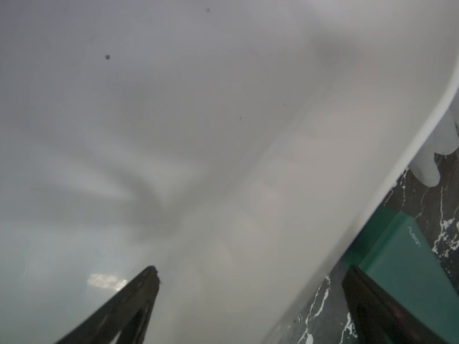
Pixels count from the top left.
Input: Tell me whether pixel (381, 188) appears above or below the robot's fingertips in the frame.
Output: above
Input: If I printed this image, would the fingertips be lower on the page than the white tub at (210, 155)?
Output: yes
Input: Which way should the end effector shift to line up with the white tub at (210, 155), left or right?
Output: left
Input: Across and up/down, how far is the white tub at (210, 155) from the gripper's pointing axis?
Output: 27 mm left and 40 mm up
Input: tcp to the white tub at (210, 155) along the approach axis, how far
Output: roughly 48 mm
